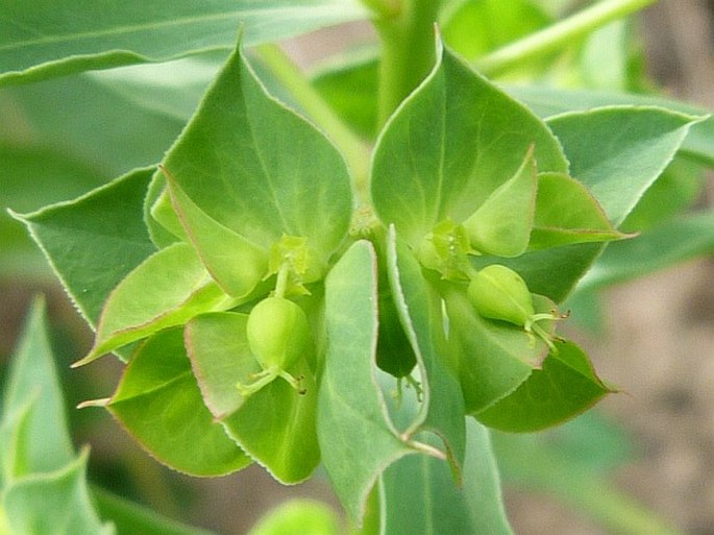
Query: How long is it, the lance-shaped leaf seen at (x=354, y=385)? Give it in m.
Result: 0.011 meters
